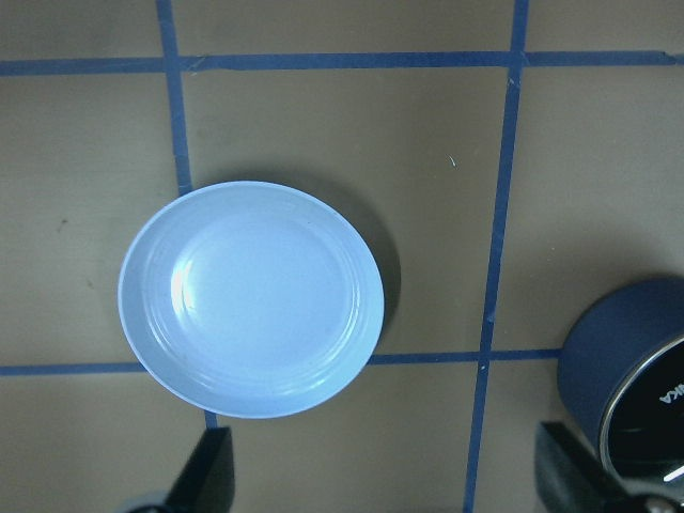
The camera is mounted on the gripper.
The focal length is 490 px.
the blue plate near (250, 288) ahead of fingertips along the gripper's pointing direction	0.239 m
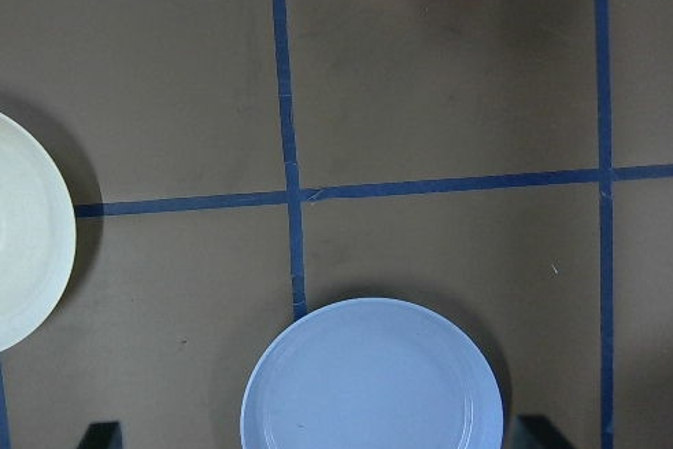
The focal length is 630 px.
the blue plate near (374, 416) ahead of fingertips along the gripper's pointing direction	0.338 m
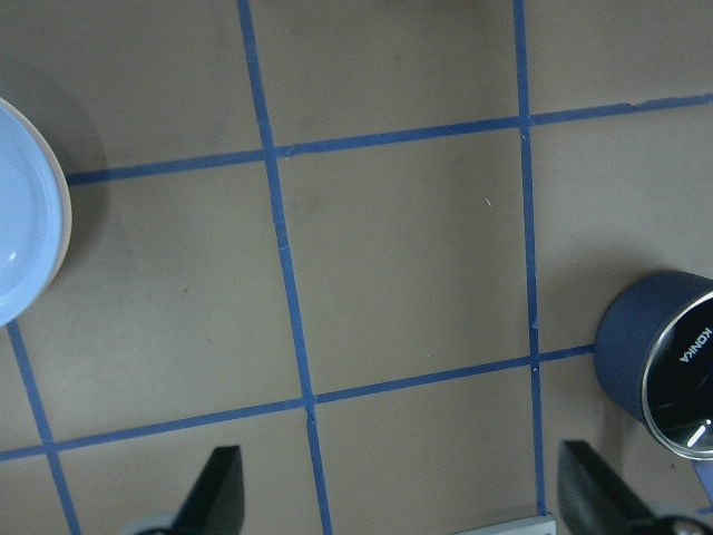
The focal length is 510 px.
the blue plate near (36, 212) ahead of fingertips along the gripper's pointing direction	0.281 m
